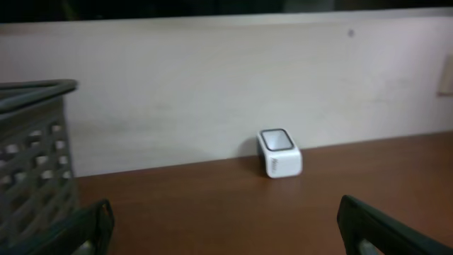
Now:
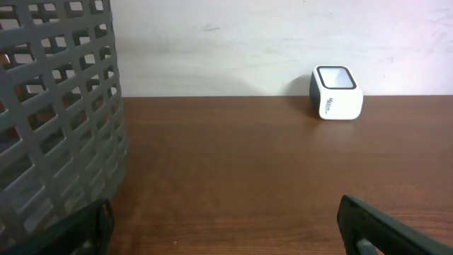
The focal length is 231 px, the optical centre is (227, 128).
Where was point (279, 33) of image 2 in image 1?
[224, 105]
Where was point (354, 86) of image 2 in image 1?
[292, 146]
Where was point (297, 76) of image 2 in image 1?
[245, 138]
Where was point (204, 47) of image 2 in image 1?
[157, 122]
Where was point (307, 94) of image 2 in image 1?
[256, 154]
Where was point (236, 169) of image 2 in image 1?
[194, 246]
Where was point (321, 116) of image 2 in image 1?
[269, 175]
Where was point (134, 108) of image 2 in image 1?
[88, 189]
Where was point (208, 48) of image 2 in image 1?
[161, 123]
